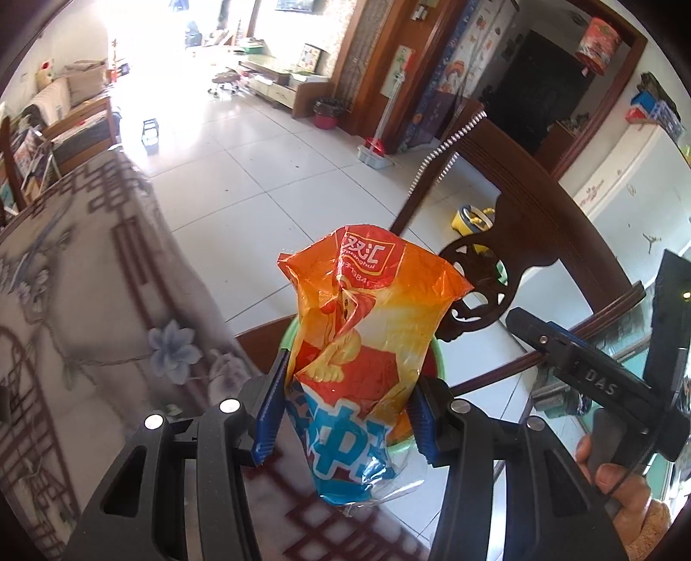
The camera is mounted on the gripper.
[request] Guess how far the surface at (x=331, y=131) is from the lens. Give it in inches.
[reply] I'd say 78.8 in.
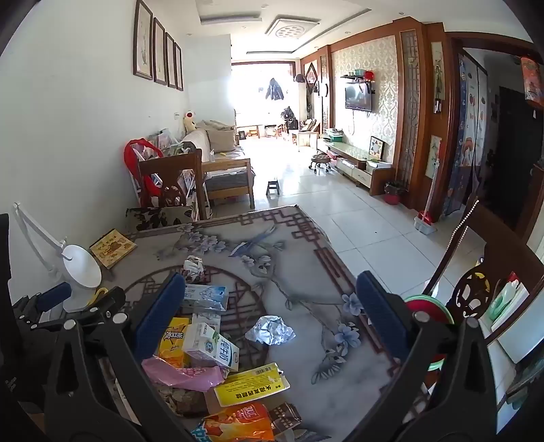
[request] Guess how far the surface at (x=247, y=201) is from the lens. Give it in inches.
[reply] I'd say 99.6 in.
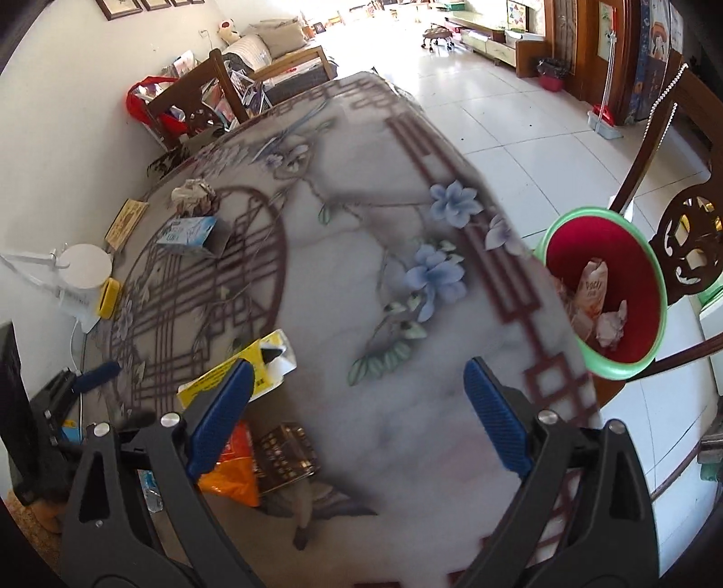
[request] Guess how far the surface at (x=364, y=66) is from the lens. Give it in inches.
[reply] I'd say 88.6 in.
